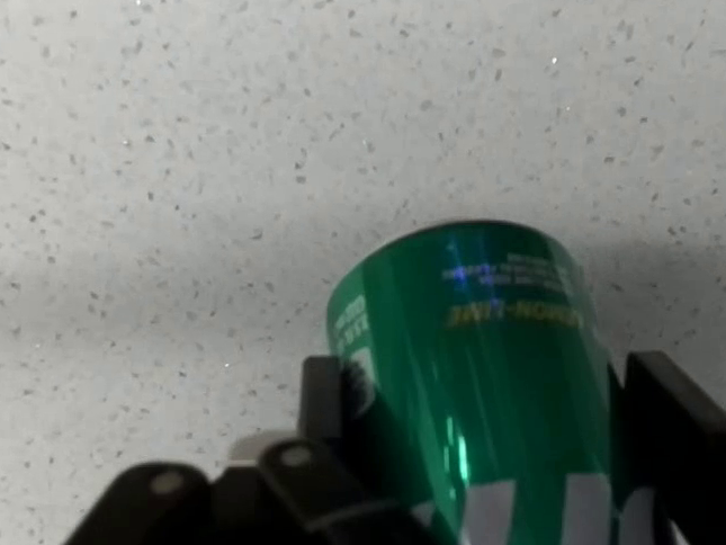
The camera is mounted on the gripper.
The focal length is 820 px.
Question: Which is the closer of the two, the can at x=484, y=354 or pixel x=440, y=214?
Answer: Out of the can at x=484, y=354 and pixel x=440, y=214, closest to the camera is the can at x=484, y=354.

Question: does pixel x=177, y=133 exceed 10 cm in distance from the camera
Answer: Yep

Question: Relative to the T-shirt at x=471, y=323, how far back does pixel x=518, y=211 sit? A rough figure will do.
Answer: I can't see the T-shirt here.

Question: At what distance from the camera does pixel x=16, y=417 appear? A rough figure will do.
Answer: The camera sees pixel x=16, y=417 at a depth of 28 cm.

